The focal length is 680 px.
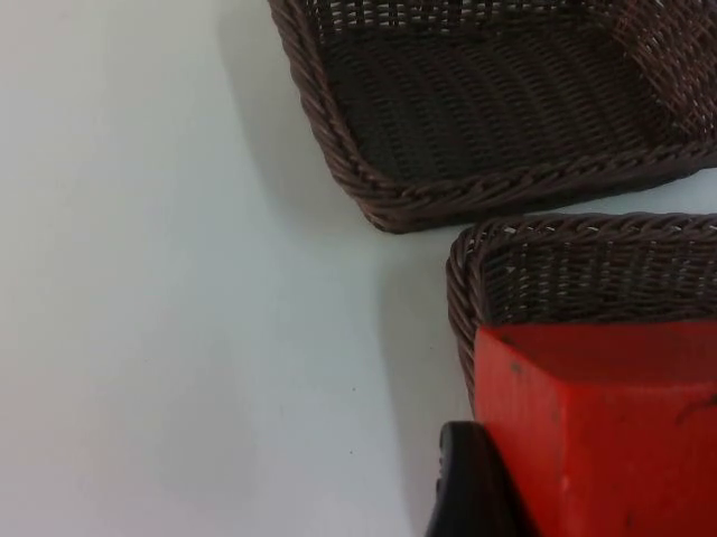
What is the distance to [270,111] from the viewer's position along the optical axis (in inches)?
16.52

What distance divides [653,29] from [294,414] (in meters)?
0.354

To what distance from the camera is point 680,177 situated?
1.373ft

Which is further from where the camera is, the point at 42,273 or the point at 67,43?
the point at 67,43

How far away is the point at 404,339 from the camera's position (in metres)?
0.362

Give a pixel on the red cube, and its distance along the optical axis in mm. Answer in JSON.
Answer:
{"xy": [605, 437], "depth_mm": 79}

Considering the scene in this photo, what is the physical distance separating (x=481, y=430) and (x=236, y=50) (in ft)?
1.250

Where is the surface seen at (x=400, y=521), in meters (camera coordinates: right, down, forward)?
(0.017, 0.111, 0.318)

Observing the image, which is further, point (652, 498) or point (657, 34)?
point (657, 34)

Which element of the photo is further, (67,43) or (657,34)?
(657,34)

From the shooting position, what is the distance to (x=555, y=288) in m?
0.362

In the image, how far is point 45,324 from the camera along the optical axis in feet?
1.087

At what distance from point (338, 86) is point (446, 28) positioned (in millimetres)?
93

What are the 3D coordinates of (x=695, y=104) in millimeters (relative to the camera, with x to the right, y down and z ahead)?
(214, -115, 447)

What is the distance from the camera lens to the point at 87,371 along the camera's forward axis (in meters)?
0.325

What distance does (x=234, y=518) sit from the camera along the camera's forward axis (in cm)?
30.6

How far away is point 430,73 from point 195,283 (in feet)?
0.674

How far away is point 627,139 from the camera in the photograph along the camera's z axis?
1.446 feet
